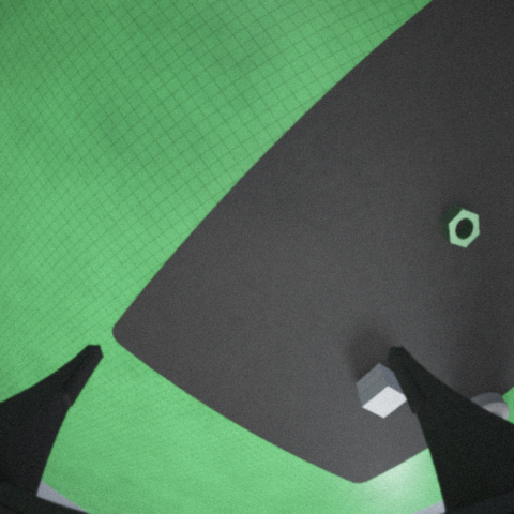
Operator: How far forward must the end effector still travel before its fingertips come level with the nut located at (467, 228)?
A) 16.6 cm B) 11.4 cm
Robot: B
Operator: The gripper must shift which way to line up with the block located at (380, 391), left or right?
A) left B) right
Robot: B
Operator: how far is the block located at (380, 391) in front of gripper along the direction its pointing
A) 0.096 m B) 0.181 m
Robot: A
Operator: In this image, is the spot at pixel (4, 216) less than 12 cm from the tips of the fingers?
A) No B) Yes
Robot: A
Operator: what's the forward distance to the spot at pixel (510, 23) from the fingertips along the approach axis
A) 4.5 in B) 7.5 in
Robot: A
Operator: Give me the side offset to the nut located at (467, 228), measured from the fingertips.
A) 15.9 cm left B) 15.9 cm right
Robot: B
